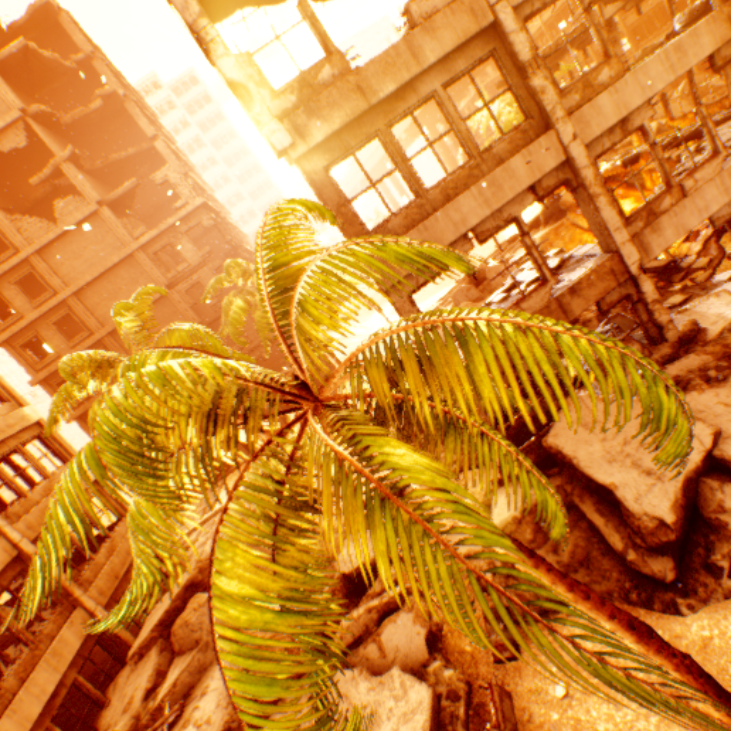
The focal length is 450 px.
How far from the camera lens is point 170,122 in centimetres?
6556

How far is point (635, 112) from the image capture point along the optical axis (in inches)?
367

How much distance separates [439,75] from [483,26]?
123 centimetres

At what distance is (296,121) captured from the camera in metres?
8.42

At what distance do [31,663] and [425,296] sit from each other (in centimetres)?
4901

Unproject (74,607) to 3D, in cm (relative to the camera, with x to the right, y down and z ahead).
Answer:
(-858, 715, 1419)

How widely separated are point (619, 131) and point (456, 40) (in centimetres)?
404

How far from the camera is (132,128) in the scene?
3588 cm

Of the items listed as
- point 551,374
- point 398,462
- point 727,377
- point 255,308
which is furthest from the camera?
point 255,308

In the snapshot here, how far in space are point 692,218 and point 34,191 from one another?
42.4 metres

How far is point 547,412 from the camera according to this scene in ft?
35.7

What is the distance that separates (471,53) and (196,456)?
8.94 metres

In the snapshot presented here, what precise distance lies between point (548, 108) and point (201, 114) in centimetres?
7559

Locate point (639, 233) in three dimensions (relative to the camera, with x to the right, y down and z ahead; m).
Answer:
(6.20, -2.99, 9.79)

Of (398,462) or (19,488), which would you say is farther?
(19,488)

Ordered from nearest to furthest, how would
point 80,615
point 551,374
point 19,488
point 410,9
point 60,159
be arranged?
point 551,374 → point 410,9 → point 80,615 → point 19,488 → point 60,159

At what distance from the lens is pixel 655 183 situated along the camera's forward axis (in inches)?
795

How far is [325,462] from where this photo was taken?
369 cm

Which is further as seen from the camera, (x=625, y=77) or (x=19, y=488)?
(x=19, y=488)

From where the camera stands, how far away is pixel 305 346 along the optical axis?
14.1ft

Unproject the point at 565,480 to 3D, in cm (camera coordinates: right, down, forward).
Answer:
(422, 241, 931)

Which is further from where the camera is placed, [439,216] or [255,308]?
[255,308]

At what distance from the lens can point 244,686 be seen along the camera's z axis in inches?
141
